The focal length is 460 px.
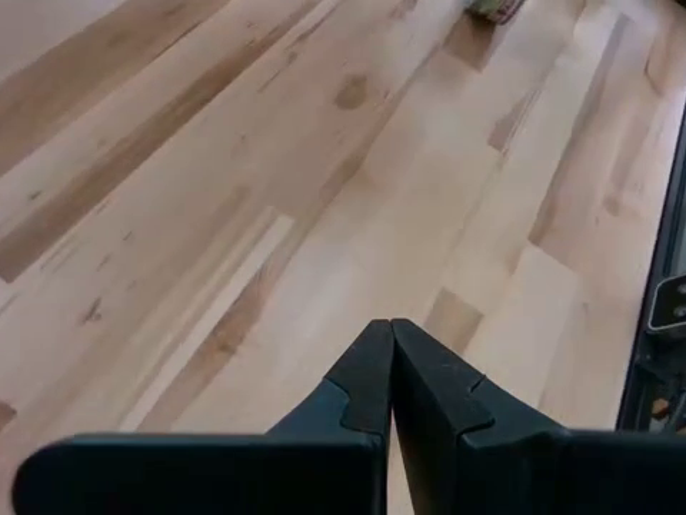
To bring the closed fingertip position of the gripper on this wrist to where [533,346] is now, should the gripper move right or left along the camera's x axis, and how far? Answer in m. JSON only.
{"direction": "right", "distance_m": 0.105}

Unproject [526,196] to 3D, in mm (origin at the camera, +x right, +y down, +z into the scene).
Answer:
(132, -44, 331)

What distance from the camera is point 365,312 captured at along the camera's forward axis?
260 millimetres

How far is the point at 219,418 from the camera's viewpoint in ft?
0.717

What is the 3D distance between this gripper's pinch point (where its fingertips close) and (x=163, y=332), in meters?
0.156

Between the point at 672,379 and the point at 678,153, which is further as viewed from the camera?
the point at 678,153

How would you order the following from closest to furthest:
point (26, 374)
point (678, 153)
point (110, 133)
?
point (26, 374)
point (110, 133)
point (678, 153)

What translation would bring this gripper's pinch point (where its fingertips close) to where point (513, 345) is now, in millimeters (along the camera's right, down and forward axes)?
(91, 33, 168)

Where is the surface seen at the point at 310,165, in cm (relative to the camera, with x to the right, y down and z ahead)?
(-2.0, -5.8, 29.1)

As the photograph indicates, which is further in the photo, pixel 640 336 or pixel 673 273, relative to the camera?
pixel 673 273

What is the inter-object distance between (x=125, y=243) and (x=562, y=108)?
349 millimetres

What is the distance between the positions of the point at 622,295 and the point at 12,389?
1.178 feet

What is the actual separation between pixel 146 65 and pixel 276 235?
0.449 ft

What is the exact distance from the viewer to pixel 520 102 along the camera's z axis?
372 mm

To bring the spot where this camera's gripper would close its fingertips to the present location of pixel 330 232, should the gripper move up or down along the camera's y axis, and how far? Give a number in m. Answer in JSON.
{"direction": "up", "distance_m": 0.035}

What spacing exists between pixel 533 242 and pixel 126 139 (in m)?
0.265

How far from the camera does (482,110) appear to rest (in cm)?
35.4

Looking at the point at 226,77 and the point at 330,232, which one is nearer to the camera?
the point at 330,232

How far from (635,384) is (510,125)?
0.204m

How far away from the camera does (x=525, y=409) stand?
2.50 inches

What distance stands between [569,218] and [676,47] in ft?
1.000

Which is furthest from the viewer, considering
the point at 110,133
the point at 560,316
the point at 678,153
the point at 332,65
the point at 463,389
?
the point at 678,153

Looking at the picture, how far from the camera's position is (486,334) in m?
0.276

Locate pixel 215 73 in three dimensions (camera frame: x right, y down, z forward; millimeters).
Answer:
(-82, -118, 299)

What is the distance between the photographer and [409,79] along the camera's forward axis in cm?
34.6

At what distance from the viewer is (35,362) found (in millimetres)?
207

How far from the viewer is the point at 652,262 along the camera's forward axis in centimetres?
34.0
